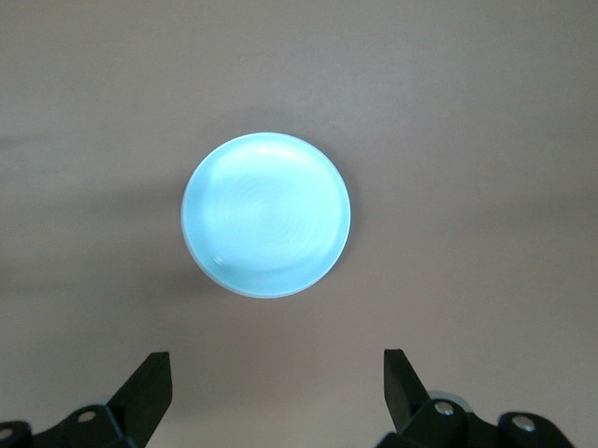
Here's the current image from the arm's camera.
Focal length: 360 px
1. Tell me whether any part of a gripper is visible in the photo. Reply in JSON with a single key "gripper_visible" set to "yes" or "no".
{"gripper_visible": "yes"}
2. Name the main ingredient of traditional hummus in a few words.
Chickpeas
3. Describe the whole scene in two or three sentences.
A round, pale blue object that looks like a plate or shallow dish sits on a plain grey surface. Two black gripper fingers with visible screws reach in from the bottom corners. Soft shadows fall across the otherwise empty surface.
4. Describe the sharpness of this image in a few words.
Slightly soft and hazy
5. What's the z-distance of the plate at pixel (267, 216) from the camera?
approx. 16.4 inches
